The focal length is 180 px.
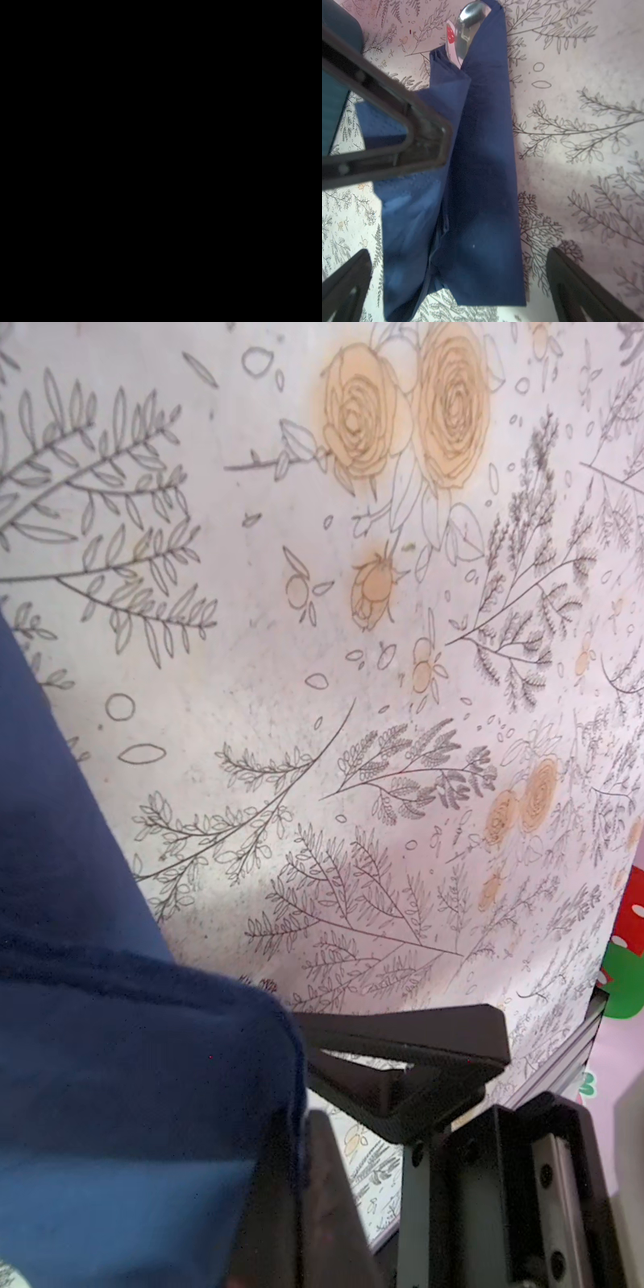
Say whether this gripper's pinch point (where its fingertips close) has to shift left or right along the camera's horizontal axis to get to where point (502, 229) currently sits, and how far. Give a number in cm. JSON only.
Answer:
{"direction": "right", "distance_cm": 2.6}

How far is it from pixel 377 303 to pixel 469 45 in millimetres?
235

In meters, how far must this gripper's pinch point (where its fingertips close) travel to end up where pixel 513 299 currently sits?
0.043

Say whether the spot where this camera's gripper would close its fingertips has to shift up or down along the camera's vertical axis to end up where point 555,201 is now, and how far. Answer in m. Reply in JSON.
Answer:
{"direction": "up", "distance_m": 0.028}

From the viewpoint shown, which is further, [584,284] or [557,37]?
[557,37]

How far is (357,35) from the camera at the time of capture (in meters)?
0.221

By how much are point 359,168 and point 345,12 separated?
280 mm

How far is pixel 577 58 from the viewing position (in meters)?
0.109

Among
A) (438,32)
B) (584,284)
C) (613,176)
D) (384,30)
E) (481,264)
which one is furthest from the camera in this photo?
(384,30)

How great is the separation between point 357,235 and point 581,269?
22.2 centimetres

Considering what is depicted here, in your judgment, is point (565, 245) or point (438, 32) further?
point (438, 32)

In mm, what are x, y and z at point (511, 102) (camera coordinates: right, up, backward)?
(18, 36, -122)

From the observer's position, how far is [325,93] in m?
0.210

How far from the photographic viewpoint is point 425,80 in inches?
6.51

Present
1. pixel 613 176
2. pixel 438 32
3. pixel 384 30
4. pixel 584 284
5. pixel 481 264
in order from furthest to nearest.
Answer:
pixel 384 30
pixel 438 32
pixel 481 264
pixel 613 176
pixel 584 284

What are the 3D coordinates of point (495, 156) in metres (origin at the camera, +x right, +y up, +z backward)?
(0.007, 0.003, -0.121)

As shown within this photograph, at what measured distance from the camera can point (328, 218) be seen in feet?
0.768

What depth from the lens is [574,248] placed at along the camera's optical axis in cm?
10.0

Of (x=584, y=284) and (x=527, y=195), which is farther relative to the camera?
(x=527, y=195)

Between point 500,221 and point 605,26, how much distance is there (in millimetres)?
116

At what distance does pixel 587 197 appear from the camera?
0.329ft

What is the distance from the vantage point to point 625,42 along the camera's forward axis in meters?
0.100

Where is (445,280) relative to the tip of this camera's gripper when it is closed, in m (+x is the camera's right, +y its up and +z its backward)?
(-0.013, -0.030, -0.032)

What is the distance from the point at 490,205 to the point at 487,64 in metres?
0.092

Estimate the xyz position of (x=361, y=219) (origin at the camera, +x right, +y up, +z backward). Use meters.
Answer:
(-0.142, -0.064, -0.194)

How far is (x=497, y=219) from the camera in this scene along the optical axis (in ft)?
0.384

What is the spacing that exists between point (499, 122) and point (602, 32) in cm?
6.9
